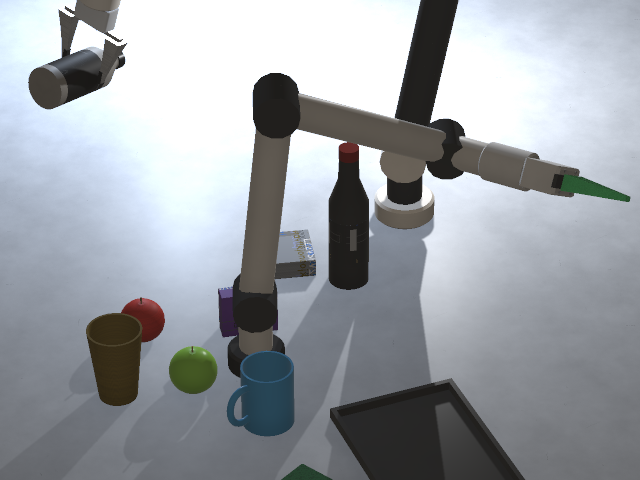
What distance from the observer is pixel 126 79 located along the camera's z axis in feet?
13.267

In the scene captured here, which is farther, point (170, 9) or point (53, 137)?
point (170, 9)

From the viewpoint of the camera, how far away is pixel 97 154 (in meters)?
3.846

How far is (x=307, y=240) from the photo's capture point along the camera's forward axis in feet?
11.765

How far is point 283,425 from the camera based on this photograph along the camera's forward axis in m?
3.242

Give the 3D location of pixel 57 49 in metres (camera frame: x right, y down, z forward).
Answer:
(-0.458, -0.332, 4.131)

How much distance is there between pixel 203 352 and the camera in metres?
3.302

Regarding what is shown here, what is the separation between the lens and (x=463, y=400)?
3280mm

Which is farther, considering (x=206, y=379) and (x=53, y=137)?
(x=53, y=137)

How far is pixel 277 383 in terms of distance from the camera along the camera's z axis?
3.196 meters

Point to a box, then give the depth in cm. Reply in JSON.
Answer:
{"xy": [295, 255], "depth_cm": 355.3}

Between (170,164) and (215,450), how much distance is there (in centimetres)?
73.3

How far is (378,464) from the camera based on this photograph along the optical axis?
10.458 ft

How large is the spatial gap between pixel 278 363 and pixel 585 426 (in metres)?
0.431

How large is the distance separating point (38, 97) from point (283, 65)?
2.053 feet

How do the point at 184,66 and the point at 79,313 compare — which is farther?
the point at 184,66

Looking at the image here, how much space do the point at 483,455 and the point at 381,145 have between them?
17.67 inches

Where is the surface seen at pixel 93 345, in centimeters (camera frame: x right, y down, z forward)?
(-31.0, 14.4, 324.1)
